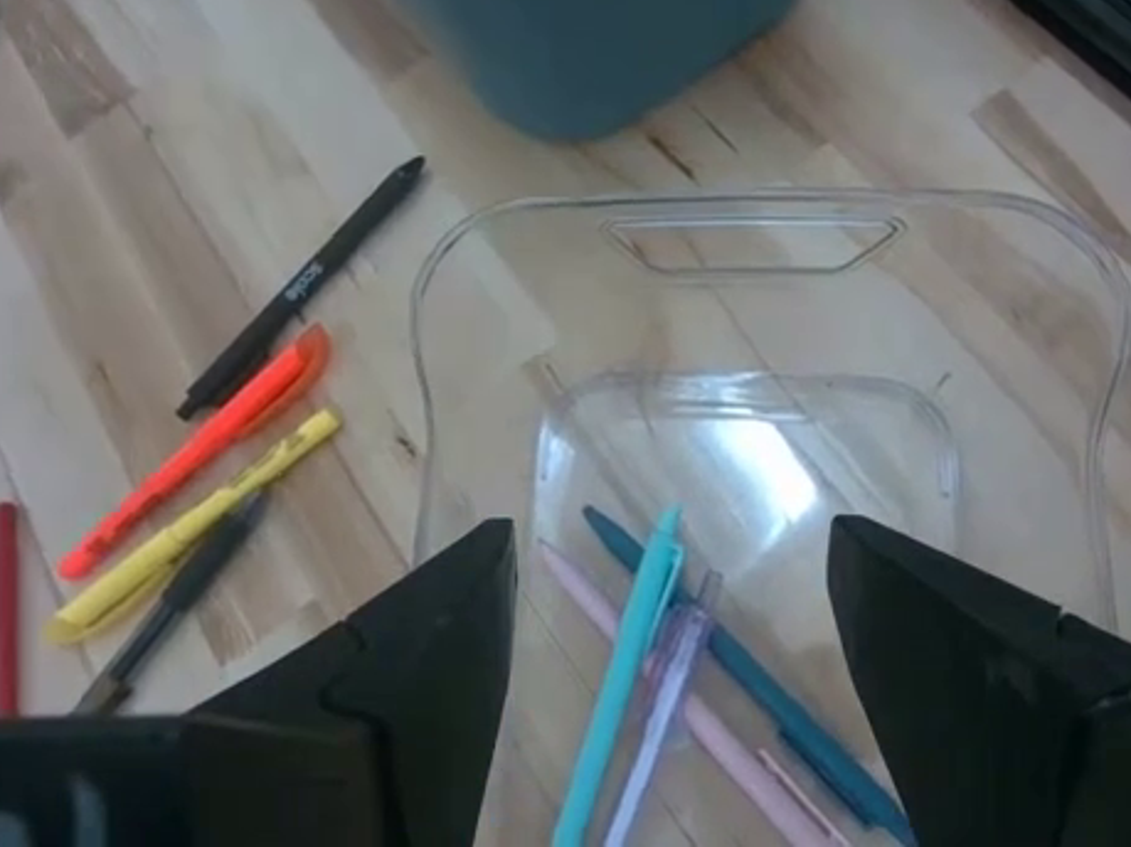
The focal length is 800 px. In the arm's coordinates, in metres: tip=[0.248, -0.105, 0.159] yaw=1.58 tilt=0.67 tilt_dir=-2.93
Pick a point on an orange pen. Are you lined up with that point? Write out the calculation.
Orange pen: pixel (289, 375)
Spot straight below the gripper: (704, 610)
Offset right in the image ≈ -0.160 m
Offset up in the image ≈ 0.091 m
Image right, in the arm's axes = (cos(yaw), sin(yaw)) = (cos(1.58), sin(1.58)) = (-0.009, 1.000)
Image up, in the arm's axes = (-sin(yaw), cos(yaw)) = (-1.000, -0.009)
Move = offset right * image right + offset up * image up = -0.160 * (-0.009, 1.000) + 0.091 * (-1.000, -0.009) = (-0.090, -0.161) m
New position = tip + move = (0.248, -0.105) + (-0.090, -0.161) = (0.158, -0.266) m
Length of the move = sqrt((-0.090)^2 + (-0.161)^2) = 0.184 m
Lined up (within 0.02 m)? 0.184 >= 0.02, so no
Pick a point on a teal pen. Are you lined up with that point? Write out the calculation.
Teal pen: pixel (656, 574)
Spot straight below the gripper: (704, 610)
Offset right in the image ≈ -0.014 m
Offset up in the image ≈ 0.011 m
Image right, in the arm's axes = (cos(yaw), sin(yaw)) = (cos(1.58), sin(1.58)) = (-0.009, 1.000)
Image up, in the arm's axes = (-sin(yaw), cos(yaw)) = (-1.000, -0.009)
Move = offset right * image right + offset up * image up = -0.014 * (-0.009, 1.000) + 0.011 * (-1.000, -0.009) = (-0.011, -0.014) m
New position = tip + move = (0.248, -0.105) + (-0.011, -0.014) = (0.237, -0.119) m
Length of the move = sqrt((-0.011)^2 + (-0.014)^2) = 0.018 m
Lined up (within 0.02 m)? 0.018 < 0.02, so yes
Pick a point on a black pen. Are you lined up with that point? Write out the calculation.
Black pen: pixel (235, 365)
Spot straight below the gripper: (704, 610)
Offset right in the image ≈ -0.185 m
Offset up in the image ≈ 0.098 m
Image right, in the arm's axes = (cos(yaw), sin(yaw)) = (cos(1.58), sin(1.58)) = (-0.009, 1.000)
Image up, in the arm's axes = (-sin(yaw), cos(yaw)) = (-1.000, -0.009)
Move = offset right * image right + offset up * image up = -0.185 * (-0.009, 1.000) + 0.098 * (-1.000, -0.009) = (-0.096, -0.186) m
New position = tip + move = (0.248, -0.105) + (-0.096, -0.186) = (0.152, -0.291) m
Length of the move = sqrt((-0.096)^2 + (-0.186)^2) = 0.209 m
Lined up (within 0.02 m)? 0.209 >= 0.02, so no
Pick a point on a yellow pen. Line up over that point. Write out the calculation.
Yellow pen: pixel (136, 577)
Spot straight below the gripper: (704, 610)
Offset right in the image ≈ -0.211 m
Offset up in the image ≈ 0.013 m
Image right, in the arm's axes = (cos(yaw), sin(yaw)) = (cos(1.58), sin(1.58)) = (-0.009, 1.000)
Image up, in the arm's axes = (-sin(yaw), cos(yaw)) = (-1.000, -0.009)
Move = offset right * image right + offset up * image up = -0.211 * (-0.009, 1.000) + 0.013 * (-1.000, -0.009) = (-0.011, -0.211) m
New position = tip + move = (0.248, -0.105) + (-0.011, -0.211) = (0.237, -0.316) m
Length of the move = sqrt((-0.011)^2 + (-0.211)^2) = 0.211 m
Lined up before moving (within 0.02 m)? 0.211 >= 0.02, so no
